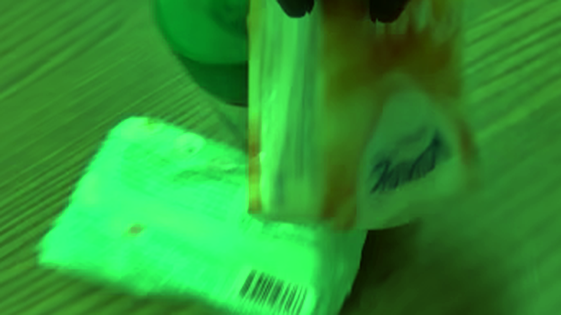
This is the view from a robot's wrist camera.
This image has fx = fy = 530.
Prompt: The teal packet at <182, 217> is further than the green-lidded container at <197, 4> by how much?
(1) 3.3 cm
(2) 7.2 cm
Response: 1

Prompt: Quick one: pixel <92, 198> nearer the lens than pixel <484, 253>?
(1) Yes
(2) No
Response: 2

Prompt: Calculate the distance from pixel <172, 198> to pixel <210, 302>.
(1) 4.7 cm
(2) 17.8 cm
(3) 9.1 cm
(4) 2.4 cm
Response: 1

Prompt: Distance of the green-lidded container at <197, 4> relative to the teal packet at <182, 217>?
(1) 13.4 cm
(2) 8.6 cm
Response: 2

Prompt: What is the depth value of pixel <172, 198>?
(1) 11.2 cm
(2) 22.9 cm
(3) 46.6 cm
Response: 2

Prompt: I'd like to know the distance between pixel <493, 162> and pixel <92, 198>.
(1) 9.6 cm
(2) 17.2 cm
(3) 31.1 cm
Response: 2

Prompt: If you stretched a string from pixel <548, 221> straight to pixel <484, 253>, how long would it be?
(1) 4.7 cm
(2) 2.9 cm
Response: 2

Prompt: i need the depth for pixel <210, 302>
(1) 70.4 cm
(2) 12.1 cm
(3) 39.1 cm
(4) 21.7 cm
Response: 4

